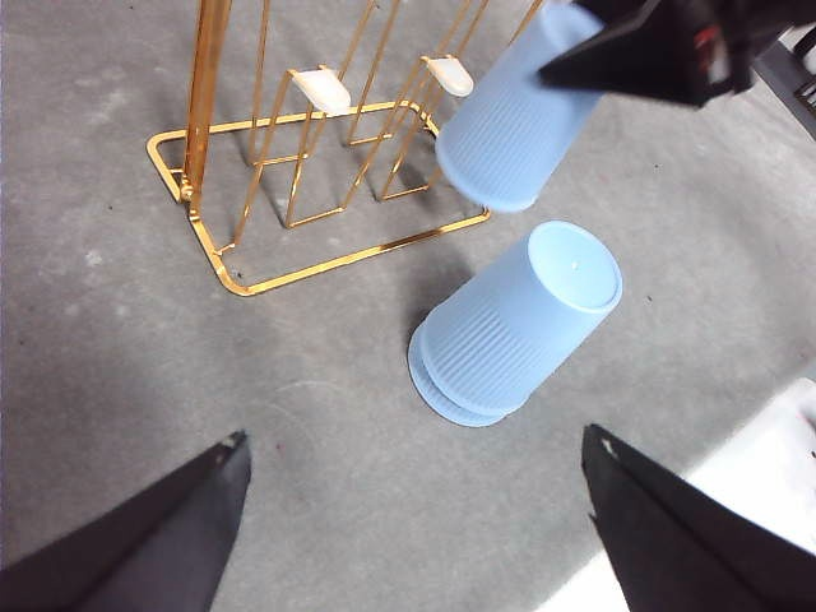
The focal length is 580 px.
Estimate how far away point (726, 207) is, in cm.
63.3
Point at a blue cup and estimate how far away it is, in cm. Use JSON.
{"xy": [491, 343], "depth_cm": 31.3}
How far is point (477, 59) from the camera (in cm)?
58.2
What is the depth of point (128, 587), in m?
0.080
